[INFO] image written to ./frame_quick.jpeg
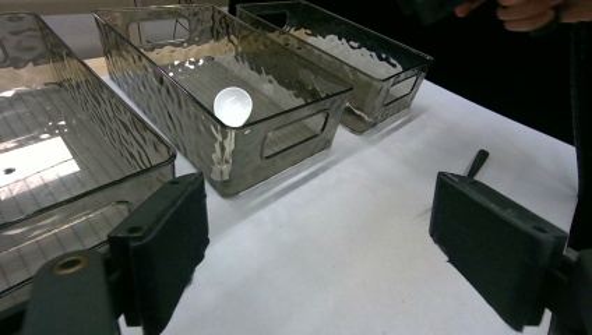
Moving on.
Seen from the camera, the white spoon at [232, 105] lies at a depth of 342mm.
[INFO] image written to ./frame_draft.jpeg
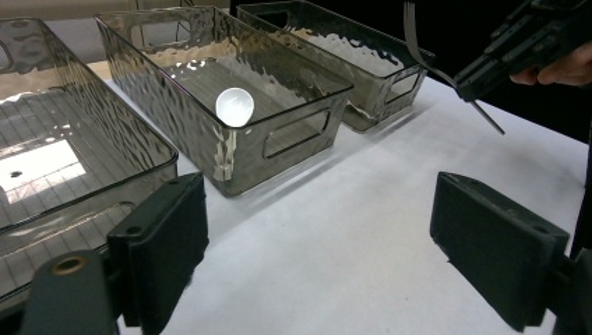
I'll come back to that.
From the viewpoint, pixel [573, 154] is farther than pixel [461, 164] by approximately 67mm.
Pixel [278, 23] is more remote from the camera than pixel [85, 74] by 276mm.
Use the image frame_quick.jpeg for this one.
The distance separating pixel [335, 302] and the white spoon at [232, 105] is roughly 232mm.
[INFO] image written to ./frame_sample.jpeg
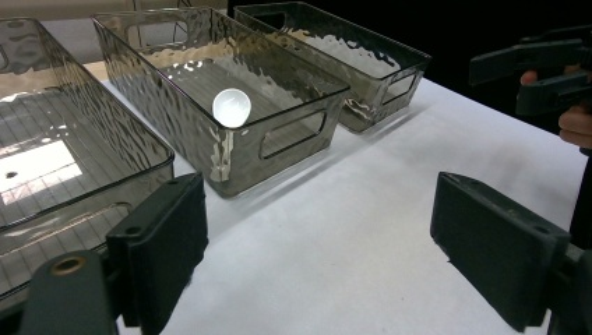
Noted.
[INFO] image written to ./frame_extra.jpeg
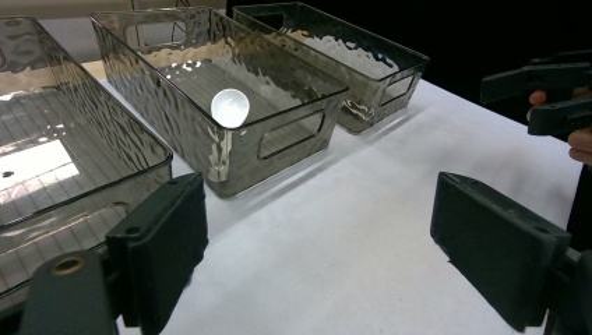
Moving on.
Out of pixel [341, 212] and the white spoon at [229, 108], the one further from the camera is the white spoon at [229, 108].
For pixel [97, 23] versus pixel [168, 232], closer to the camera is pixel [168, 232].
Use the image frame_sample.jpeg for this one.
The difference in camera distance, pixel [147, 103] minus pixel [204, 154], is 52mm.
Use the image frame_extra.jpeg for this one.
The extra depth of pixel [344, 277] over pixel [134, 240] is 178mm.
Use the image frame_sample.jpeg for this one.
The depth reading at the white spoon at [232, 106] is 346mm.
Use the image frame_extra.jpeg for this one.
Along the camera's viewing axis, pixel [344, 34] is 506mm out.
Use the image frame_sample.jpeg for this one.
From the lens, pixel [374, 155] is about 358mm away.
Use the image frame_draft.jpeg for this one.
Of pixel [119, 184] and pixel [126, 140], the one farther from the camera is pixel [126, 140].
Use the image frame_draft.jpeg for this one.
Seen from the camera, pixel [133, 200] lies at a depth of 177mm.
